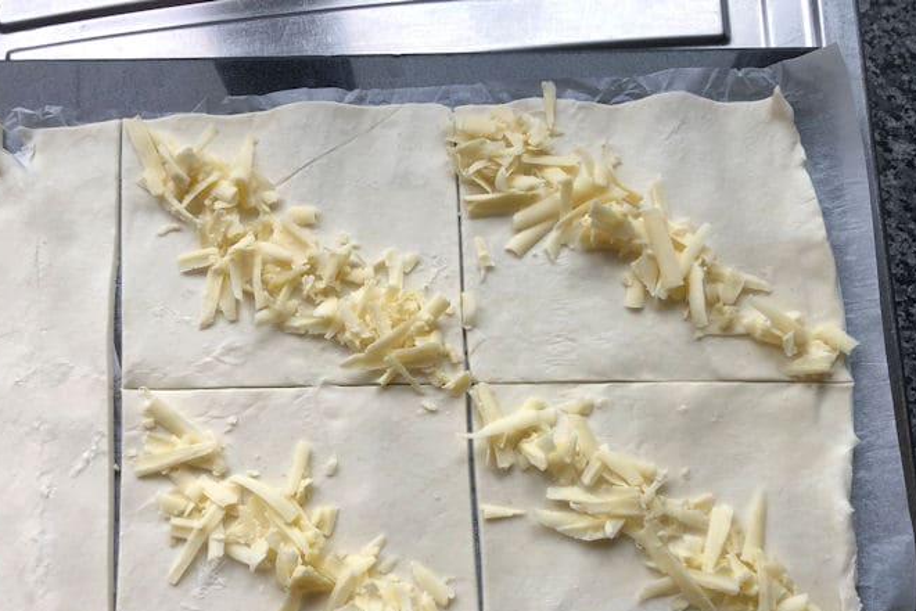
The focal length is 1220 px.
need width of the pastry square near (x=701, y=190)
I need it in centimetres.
14.5 cm.

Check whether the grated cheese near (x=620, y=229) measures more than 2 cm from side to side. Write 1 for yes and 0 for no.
1

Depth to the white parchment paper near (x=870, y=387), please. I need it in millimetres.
456 mm.

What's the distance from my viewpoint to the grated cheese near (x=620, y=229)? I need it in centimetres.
44.7 cm.

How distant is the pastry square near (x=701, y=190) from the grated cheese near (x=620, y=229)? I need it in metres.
0.043 m.

